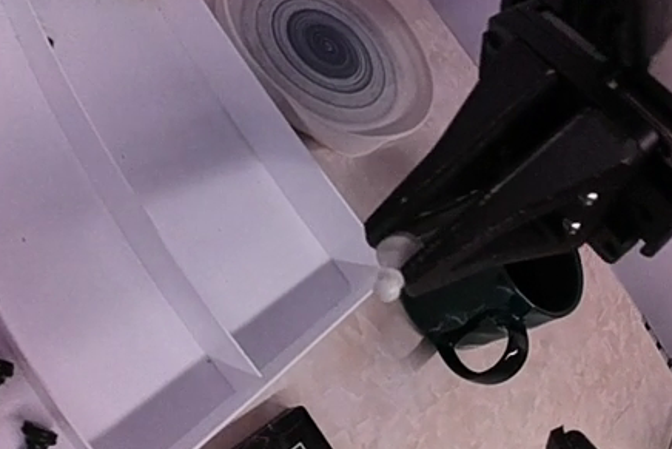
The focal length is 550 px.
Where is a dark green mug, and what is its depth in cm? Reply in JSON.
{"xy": [489, 306], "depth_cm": 29.8}
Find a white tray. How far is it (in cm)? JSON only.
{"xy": [133, 235], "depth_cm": 23.7}
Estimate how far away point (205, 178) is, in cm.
28.8
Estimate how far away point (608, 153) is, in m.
0.152
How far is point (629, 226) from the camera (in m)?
0.181
